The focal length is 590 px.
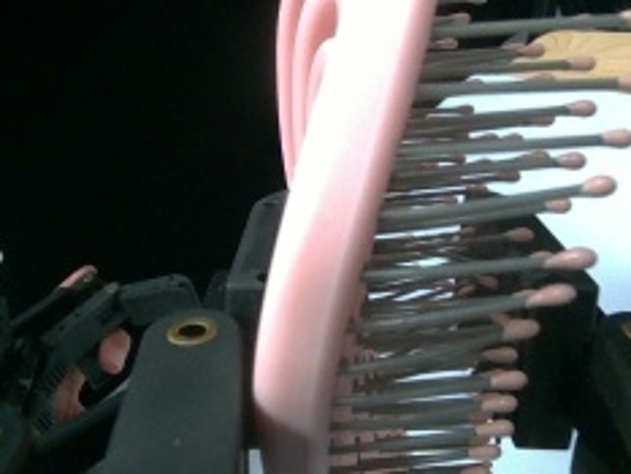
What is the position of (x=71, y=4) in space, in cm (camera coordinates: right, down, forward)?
(-40.1, -38.4, 95.4)

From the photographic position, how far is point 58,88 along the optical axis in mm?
994

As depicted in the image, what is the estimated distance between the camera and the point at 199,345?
7.2 cm

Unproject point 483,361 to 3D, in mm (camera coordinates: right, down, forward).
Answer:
(22, 16, 78)

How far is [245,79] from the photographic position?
114.7 cm

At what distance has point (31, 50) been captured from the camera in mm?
953

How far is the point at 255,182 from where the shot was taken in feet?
4.05

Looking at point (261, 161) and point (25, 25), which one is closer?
point (25, 25)

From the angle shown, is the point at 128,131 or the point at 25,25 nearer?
the point at 25,25

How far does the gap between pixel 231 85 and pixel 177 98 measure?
0.11 metres

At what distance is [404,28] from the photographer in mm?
57

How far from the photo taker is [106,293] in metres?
0.33

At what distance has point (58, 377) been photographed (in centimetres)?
30.5

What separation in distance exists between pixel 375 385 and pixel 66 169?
1.08 m

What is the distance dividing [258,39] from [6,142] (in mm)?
487

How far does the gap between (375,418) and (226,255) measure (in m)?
1.20

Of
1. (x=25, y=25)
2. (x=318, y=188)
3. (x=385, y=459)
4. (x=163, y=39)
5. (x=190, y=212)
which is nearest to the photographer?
(x=318, y=188)

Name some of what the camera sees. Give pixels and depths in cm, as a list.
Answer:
- brush (350, 209): 5.9 cm
